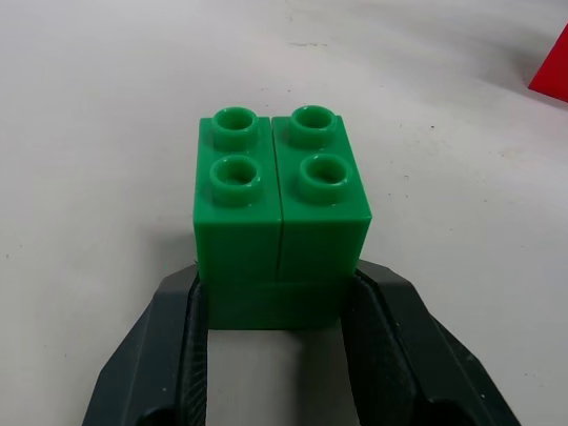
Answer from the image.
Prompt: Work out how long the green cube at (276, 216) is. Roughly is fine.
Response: Probably 0.05 meters.

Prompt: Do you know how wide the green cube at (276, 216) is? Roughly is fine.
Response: It's about 0.03 meters across.

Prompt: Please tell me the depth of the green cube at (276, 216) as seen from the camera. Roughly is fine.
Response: Roughly 0.08 meters from the viewpoint.

